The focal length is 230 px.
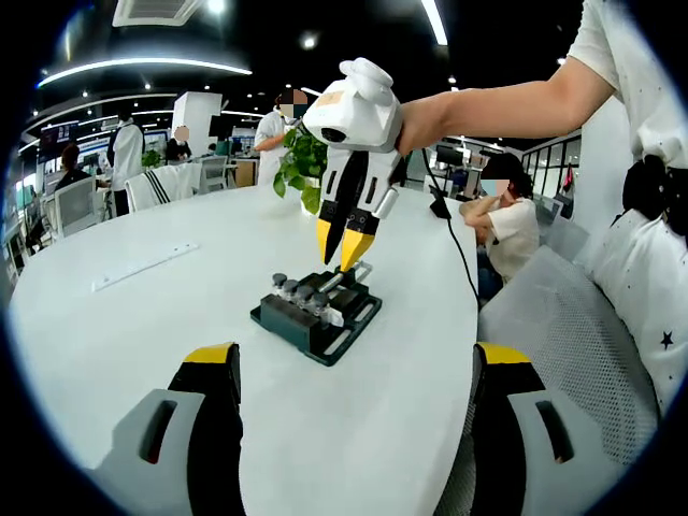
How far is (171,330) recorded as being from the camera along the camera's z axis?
220 mm

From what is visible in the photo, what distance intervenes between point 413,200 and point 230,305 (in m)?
1.250

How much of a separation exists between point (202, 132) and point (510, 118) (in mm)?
6569

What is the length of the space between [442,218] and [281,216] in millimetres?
705

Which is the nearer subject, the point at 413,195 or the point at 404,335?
the point at 404,335

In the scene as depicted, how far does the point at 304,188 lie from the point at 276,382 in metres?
0.595

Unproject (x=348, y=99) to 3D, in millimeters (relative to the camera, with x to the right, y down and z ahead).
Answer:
(-2, -119, 150)

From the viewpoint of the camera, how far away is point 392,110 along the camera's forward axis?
6.64 inches

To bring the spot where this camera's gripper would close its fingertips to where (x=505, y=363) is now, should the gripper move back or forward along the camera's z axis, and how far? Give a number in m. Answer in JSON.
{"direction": "back", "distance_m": 0.042}

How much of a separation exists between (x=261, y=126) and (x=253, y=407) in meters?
1.731

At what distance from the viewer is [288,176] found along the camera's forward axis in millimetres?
682

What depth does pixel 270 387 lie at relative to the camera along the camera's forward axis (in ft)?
0.628

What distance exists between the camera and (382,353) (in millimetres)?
258

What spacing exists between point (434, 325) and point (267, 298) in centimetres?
24.1

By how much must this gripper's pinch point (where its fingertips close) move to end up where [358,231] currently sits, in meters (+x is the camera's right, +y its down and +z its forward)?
(0.003, -0.077, 0.105)

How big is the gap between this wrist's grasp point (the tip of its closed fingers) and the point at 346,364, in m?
0.141

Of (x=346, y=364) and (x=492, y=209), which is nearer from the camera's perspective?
(x=346, y=364)

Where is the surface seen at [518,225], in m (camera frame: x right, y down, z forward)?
(0.780, -0.121, 0.854)

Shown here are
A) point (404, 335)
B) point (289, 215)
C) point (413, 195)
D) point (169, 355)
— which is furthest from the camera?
point (413, 195)

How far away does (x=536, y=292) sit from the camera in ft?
0.793

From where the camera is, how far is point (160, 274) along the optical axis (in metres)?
0.323

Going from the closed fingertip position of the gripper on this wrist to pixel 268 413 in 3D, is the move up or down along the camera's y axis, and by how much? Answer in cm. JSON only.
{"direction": "down", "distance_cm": 9.4}

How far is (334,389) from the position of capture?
0.203 m

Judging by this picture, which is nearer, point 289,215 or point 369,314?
point 369,314

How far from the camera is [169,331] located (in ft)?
0.714

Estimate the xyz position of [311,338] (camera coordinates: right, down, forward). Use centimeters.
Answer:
(-4.4, 9.4, 23.2)

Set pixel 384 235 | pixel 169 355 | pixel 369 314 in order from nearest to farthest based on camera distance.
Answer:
pixel 169 355, pixel 369 314, pixel 384 235
